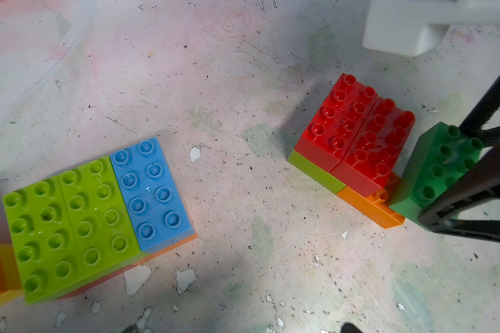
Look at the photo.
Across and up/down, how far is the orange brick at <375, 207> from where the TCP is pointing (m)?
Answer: Right 0.101 metres, up 0.007 metres.
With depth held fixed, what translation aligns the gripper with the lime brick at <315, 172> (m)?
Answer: Right 0.060 metres, up 0.024 metres.
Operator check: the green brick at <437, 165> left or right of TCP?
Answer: Right.
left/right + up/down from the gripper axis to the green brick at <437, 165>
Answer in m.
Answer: Right 0.123 metres, up 0.042 metres.
